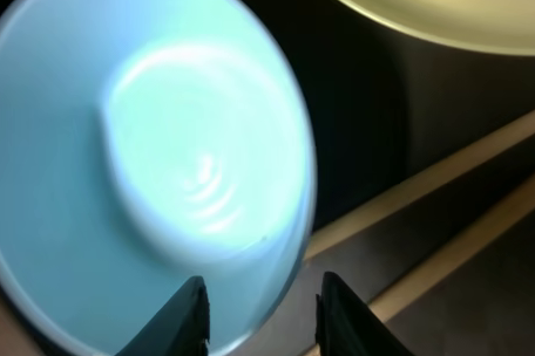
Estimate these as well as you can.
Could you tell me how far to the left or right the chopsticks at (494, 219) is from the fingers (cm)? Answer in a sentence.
For the fingers to line up with the chopsticks at (494, 219), the hand should shift 7.6 cm right.
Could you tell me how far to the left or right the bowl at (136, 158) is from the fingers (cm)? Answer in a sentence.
For the fingers to line up with the bowl at (136, 158), the hand should shift 5.0 cm left.
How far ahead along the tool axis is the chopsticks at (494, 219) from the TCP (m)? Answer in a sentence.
The forward distance from the fingertips along the gripper's axis to the chopsticks at (494, 219) is 0.031 m.
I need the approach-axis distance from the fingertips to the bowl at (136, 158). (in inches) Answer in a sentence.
In the pointing direction, the distance still to close between the jaws and the bowl at (136, 158) is 2.9 in.
